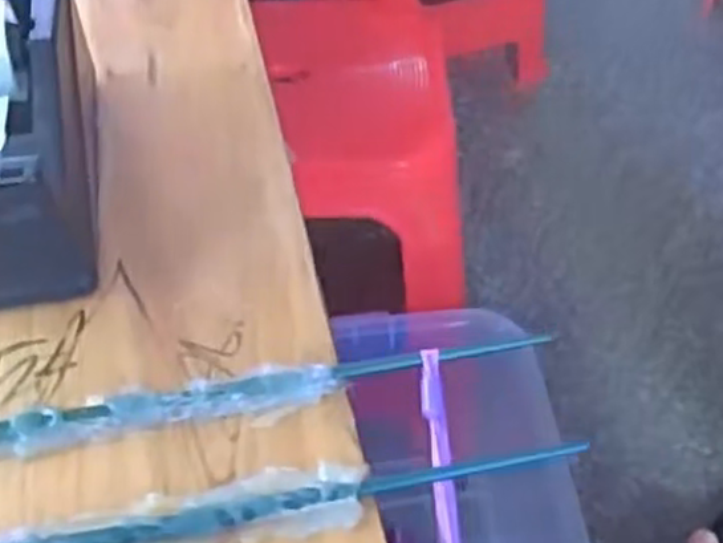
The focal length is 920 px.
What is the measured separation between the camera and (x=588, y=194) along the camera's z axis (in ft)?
4.64

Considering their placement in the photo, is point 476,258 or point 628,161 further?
point 628,161

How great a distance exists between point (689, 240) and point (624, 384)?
29.2 centimetres

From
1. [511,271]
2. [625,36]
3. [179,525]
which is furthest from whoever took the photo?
[625,36]

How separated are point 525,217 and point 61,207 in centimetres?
107.9

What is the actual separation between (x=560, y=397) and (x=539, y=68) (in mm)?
582

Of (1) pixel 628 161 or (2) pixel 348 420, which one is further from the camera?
(1) pixel 628 161

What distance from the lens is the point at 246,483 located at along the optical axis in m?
0.34

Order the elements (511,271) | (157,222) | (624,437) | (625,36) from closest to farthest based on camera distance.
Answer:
(157,222) → (624,437) → (511,271) → (625,36)

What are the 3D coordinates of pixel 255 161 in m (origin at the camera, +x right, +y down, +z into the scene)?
(-0.051, -0.053, 0.441)

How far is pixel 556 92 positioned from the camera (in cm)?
158.1

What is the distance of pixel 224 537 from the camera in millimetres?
321

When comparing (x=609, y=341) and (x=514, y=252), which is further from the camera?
(x=514, y=252)

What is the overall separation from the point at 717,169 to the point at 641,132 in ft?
0.45

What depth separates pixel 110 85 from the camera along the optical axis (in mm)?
475

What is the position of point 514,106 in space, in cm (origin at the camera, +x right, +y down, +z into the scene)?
(25.3, -27.3, 151.2)

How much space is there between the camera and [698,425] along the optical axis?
1151 millimetres

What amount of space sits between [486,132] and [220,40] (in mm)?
1041

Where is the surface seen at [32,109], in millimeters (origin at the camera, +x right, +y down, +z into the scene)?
(-134, -66, 377)

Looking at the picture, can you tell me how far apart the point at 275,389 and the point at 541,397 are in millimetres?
572

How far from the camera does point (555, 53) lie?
1.63 m

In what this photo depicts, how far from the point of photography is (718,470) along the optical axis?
3.675ft

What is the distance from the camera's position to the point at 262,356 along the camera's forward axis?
372mm
